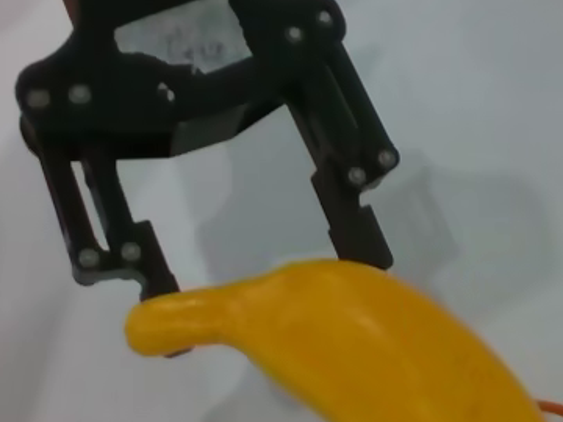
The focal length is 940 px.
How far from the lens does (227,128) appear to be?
0.236 metres

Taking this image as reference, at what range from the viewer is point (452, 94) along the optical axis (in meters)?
0.391

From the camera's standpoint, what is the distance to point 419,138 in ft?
1.248

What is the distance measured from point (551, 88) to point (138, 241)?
0.223 m

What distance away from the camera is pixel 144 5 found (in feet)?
0.735

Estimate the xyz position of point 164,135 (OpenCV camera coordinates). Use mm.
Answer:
(-28, -18, 225)

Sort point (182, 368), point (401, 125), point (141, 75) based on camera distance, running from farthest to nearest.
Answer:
1. point (401, 125)
2. point (182, 368)
3. point (141, 75)

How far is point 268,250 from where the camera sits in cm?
35.9

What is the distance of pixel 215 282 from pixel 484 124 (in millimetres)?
126

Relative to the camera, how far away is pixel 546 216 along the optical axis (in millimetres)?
350

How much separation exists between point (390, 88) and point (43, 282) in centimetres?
16.2

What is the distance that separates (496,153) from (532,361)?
0.299 ft

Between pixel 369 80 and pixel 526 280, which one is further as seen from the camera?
pixel 369 80

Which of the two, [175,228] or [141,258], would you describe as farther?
[175,228]

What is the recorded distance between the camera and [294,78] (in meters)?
0.230

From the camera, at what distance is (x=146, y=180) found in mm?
388

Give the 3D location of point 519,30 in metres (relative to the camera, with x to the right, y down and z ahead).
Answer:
(0.103, -0.078, 0.408)

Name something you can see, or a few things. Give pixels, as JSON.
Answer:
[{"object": "banana", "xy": [440, 400]}]
